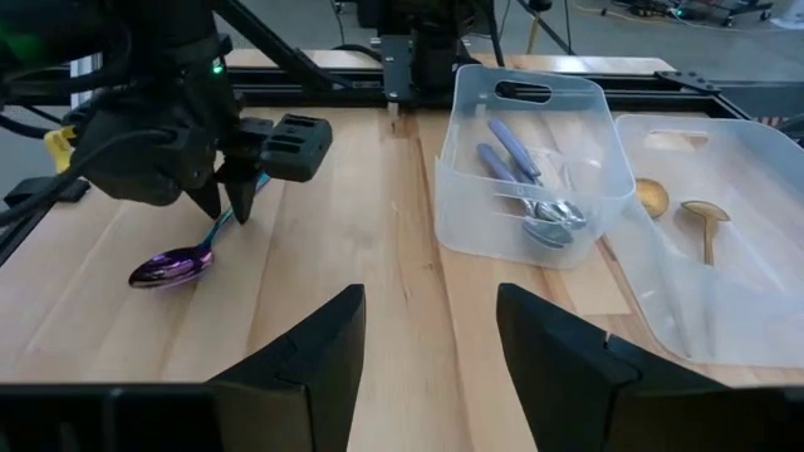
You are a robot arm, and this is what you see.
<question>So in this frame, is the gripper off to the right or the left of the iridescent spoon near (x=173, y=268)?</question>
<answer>right</answer>
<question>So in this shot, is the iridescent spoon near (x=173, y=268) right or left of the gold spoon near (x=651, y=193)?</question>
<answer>left</answer>
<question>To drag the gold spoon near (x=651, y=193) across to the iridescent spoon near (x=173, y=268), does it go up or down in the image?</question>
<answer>down</answer>
